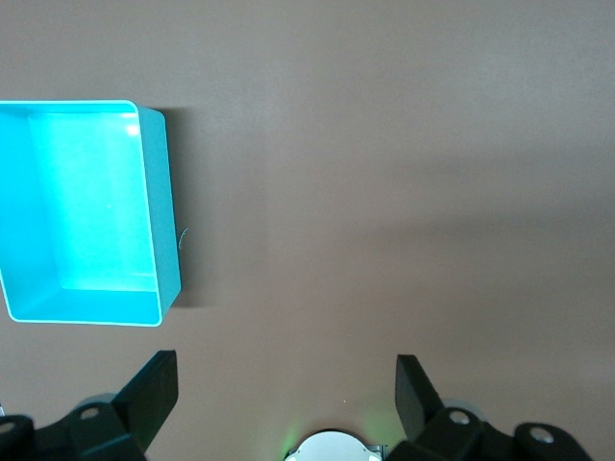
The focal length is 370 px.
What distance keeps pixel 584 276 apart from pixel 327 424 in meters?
0.525

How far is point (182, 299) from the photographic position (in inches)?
25.78

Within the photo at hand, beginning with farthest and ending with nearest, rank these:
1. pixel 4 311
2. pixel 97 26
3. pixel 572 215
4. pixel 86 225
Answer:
pixel 4 311
pixel 86 225
pixel 572 215
pixel 97 26

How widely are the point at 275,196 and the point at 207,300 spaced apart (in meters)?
0.223

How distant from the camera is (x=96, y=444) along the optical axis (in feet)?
0.303

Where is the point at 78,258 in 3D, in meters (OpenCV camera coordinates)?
(-0.407, 0.042, 0.647)

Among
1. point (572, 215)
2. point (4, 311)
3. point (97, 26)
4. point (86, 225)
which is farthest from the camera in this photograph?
point (4, 311)

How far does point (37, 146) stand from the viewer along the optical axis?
0.598 metres

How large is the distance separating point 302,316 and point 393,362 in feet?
0.610

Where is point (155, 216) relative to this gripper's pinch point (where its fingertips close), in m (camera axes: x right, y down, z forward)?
(-0.218, -0.089, 0.381)

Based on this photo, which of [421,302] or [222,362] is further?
[222,362]

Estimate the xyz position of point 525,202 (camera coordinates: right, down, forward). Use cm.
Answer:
(33.7, -5.1, 58.0)

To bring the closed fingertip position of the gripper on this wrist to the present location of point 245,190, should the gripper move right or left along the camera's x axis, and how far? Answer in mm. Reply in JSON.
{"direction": "left", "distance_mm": 94}

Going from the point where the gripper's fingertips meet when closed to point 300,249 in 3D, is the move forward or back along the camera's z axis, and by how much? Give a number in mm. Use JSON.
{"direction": "forward", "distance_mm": 455}

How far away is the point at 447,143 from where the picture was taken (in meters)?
0.563

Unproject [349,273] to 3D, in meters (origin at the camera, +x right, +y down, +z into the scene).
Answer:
(0.065, 0.065, 0.626)

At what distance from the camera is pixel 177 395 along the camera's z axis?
157 mm

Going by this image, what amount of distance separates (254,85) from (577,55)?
0.463m

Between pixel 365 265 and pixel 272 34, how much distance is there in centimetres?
38.1

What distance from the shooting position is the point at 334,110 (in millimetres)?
559

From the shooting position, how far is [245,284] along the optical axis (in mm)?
641

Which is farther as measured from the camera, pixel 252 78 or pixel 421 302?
pixel 421 302

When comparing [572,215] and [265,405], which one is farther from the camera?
[265,405]

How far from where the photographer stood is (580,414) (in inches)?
26.68

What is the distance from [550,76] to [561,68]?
0.057ft

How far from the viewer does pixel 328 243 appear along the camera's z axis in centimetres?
61.4

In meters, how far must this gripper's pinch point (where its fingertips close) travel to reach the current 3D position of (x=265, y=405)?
0.608
